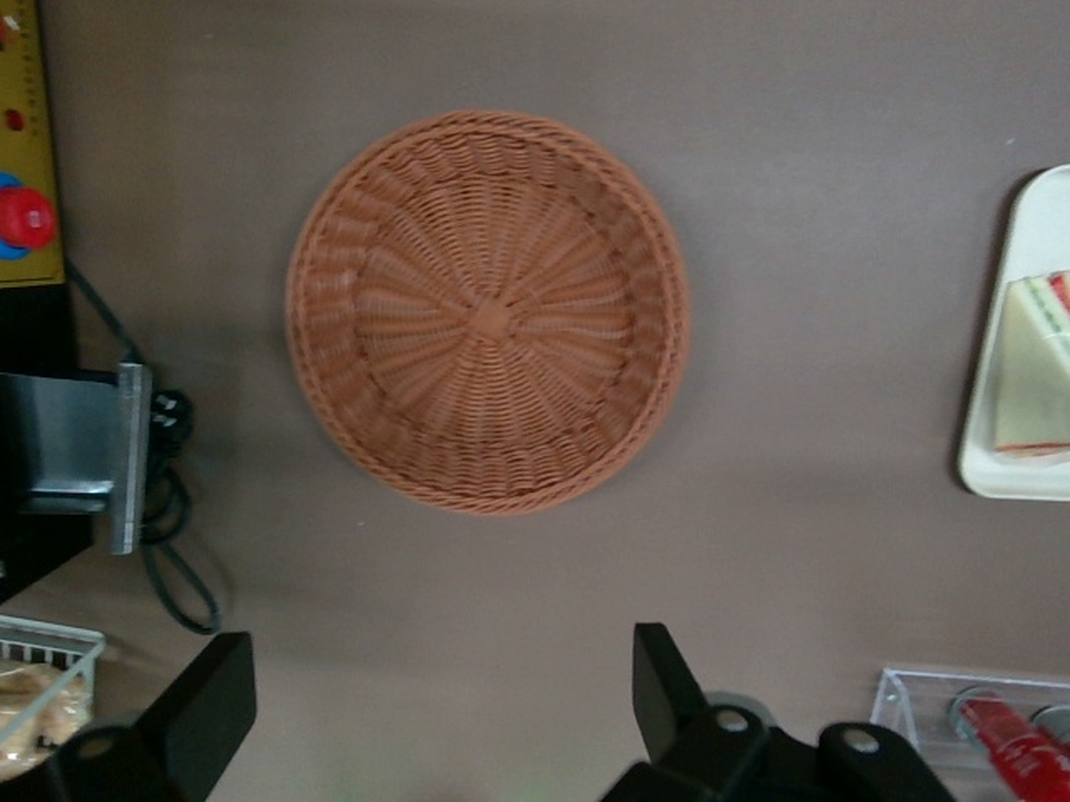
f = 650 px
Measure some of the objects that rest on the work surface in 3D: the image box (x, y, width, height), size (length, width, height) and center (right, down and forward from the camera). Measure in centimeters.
- round wicker basket: [288, 110, 401, 405], [28.2, 28.2, 5.9], [-3.4, -6.0, 49.7] cm

